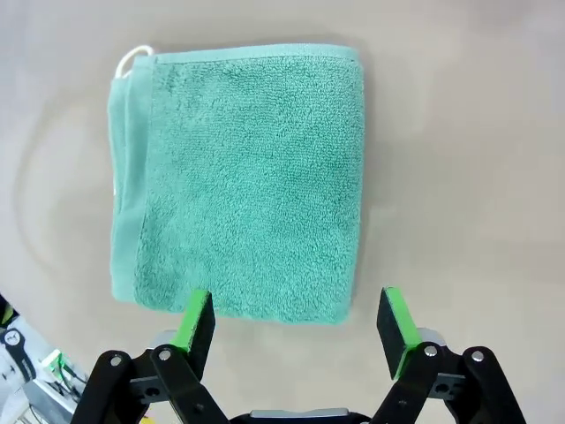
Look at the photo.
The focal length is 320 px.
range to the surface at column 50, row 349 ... 0.52 m
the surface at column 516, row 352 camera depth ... 0.20 m
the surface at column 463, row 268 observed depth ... 0.20 m
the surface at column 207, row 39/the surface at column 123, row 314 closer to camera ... the surface at column 207, row 39
